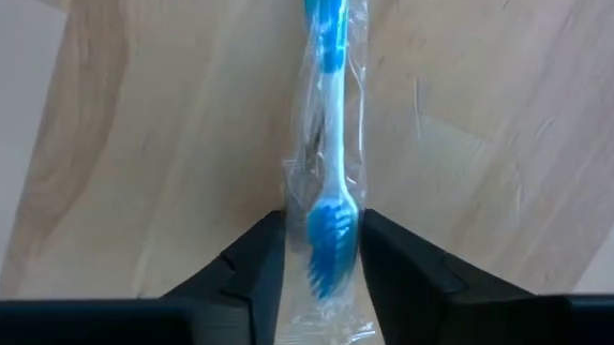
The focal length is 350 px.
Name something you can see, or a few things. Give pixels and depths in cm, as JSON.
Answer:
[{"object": "blue-and-white toothbrush", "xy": [324, 106], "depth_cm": 9.4}]

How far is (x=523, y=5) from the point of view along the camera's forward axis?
9.7cm

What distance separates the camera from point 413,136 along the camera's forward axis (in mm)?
105

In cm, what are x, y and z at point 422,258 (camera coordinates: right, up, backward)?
(2.4, -1.8, -7.5)

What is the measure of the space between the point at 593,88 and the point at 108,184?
0.489 ft

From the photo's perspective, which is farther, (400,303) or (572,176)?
(572,176)

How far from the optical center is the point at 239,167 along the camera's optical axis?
0.108m

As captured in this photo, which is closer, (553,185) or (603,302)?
(603,302)

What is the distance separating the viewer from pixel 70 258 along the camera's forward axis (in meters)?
0.115

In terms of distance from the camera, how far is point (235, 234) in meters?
0.112

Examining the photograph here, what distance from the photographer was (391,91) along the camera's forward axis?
103 mm

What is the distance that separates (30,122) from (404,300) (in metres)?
0.121

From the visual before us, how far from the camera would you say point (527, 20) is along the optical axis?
0.322 ft

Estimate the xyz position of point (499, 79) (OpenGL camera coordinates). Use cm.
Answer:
(5.6, 2.7, -10.1)

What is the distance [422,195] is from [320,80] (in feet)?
0.155

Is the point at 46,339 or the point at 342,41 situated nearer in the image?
the point at 46,339

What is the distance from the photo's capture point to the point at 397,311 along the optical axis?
81mm

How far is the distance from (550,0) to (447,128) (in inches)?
1.71
